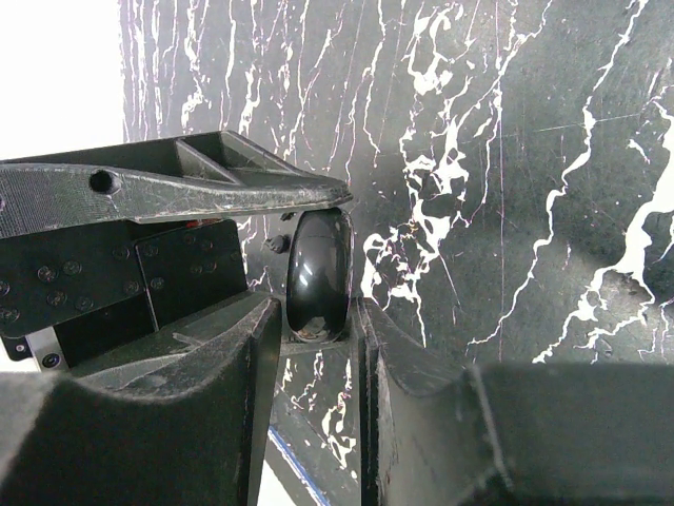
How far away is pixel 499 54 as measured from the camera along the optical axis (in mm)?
197

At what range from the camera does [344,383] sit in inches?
13.39

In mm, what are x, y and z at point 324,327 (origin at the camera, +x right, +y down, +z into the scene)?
(-4, 24, 142)

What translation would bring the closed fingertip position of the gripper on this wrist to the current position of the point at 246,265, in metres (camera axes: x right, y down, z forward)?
(-0.086, -0.008, 0.280)

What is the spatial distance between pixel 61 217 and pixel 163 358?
0.197 ft

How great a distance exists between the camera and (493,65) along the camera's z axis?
0.658 ft

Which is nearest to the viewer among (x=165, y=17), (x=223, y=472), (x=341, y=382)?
(x=223, y=472)

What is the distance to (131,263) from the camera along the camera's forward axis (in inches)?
6.66

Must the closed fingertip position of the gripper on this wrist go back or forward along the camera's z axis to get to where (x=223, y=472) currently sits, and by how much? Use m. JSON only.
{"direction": "back", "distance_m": 0.079}

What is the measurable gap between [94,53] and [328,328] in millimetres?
681

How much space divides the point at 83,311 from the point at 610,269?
218mm

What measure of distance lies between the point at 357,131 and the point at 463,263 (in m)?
0.113

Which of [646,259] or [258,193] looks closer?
[258,193]

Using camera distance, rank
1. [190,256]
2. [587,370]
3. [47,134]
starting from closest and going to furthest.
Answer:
[587,370] < [190,256] < [47,134]

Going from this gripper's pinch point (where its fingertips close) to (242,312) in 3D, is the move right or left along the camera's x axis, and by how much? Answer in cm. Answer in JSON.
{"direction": "left", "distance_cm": 3.3}

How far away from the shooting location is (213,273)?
19.7 cm

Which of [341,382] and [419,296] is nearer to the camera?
[419,296]

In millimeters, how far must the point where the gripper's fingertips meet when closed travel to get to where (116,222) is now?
86

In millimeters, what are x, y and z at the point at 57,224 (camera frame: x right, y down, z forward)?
(-91, -11, 133)

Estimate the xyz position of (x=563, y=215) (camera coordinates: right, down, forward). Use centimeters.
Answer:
(10.4, -1.9, 18.9)

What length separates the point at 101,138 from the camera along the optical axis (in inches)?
26.72

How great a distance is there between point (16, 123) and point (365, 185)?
60.6 centimetres

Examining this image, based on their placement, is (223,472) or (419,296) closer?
(223,472)

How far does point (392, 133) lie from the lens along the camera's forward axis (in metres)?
0.255

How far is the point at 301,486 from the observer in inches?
16.83

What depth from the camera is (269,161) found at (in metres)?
0.168

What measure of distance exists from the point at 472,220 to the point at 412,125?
0.067m
